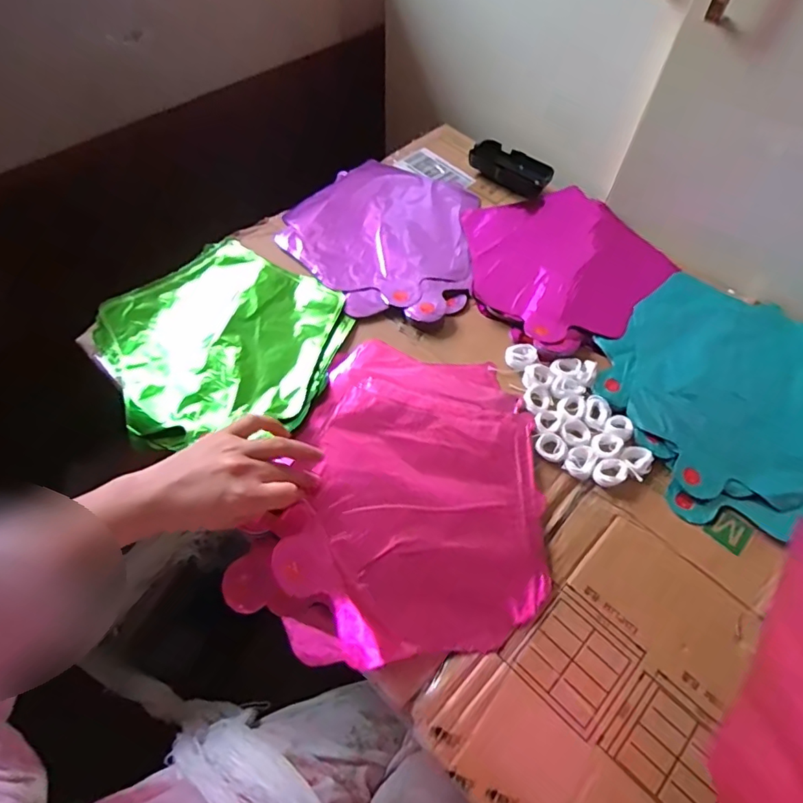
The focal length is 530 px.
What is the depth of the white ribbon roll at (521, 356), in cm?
54.0
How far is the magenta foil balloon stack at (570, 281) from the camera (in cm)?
61.5
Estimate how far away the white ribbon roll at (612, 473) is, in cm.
47.2
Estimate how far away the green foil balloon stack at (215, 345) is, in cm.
55.4
